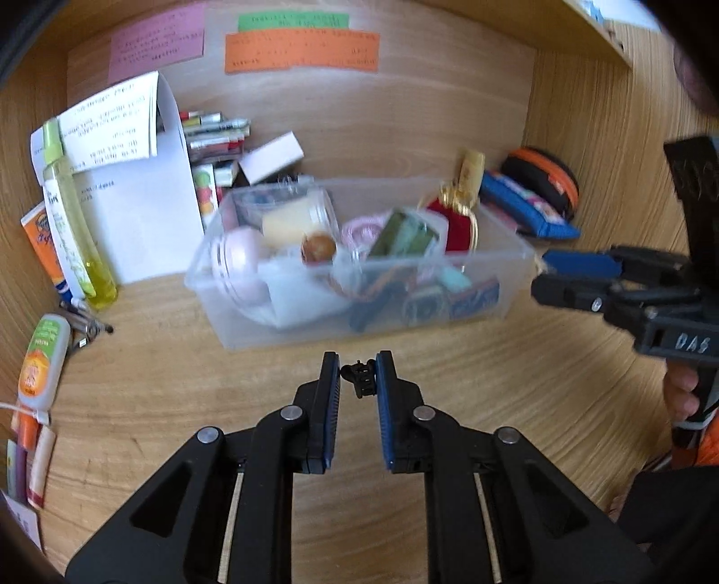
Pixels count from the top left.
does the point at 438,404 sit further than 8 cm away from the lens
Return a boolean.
true
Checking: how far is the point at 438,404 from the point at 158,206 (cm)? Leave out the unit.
31.1
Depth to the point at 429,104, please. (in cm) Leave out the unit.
35.5
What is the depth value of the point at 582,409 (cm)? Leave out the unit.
16.1
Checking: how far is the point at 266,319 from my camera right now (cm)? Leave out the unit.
18.3
